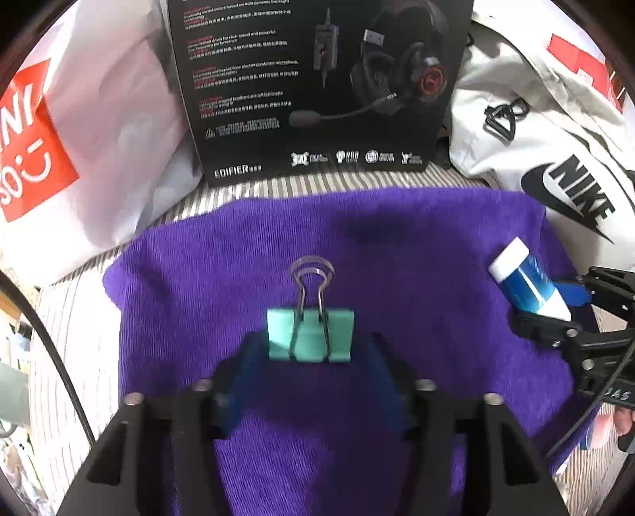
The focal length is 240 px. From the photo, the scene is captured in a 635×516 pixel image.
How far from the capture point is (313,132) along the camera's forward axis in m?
0.164

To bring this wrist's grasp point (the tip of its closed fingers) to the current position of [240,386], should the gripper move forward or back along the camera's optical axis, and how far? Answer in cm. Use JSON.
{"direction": "back", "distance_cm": 5.7}

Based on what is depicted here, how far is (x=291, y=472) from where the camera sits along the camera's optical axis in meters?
0.093

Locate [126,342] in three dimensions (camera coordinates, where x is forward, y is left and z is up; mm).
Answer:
(92, 94, -34)

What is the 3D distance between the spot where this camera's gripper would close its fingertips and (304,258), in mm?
46

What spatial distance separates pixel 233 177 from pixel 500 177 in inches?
9.84

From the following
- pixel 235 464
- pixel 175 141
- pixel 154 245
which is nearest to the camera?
pixel 235 464

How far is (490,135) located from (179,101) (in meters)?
0.261

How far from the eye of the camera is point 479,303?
140 millimetres

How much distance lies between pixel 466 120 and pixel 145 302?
289 mm

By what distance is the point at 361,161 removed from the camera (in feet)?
0.640

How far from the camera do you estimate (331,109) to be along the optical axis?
0.148 meters

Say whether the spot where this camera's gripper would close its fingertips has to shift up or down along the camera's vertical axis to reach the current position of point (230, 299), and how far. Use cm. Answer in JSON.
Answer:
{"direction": "up", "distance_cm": 2.1}

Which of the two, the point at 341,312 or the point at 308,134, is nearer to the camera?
the point at 341,312

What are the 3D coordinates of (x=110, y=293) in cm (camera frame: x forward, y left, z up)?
(11.2, 12.6, -1.2)

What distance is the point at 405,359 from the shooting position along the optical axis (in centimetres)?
12.3

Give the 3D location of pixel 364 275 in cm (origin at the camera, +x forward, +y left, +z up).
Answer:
(14.6, -3.1, 0.0)

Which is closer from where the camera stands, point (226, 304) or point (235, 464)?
point (235, 464)

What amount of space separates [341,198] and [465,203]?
99 mm

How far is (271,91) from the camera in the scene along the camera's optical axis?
0.128 m

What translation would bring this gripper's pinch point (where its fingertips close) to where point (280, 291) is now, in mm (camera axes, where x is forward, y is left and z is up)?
(8, 19, 26)

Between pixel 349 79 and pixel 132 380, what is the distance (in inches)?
8.68

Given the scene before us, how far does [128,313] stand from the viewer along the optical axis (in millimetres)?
99

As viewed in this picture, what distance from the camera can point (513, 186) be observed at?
16.6 cm

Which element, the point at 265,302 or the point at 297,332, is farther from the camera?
the point at 265,302

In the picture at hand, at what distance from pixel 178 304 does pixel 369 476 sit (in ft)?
0.459

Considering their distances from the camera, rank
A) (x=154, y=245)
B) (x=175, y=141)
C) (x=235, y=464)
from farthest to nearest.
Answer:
(x=175, y=141) > (x=154, y=245) > (x=235, y=464)
